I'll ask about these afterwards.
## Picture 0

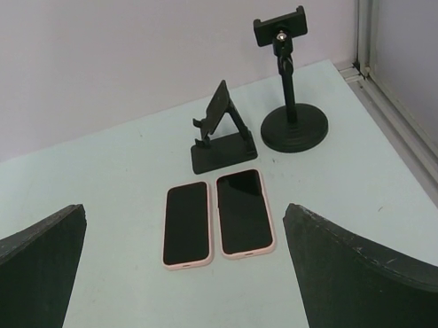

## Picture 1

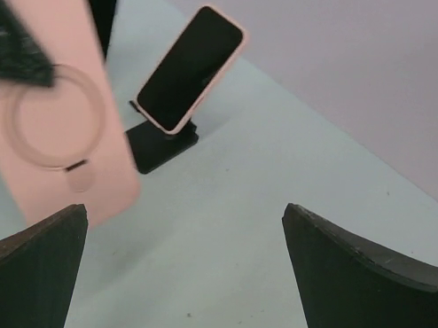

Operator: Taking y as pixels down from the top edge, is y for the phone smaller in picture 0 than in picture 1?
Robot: no
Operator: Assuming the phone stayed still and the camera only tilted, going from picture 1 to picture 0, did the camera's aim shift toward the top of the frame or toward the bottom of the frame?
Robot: toward the top of the frame
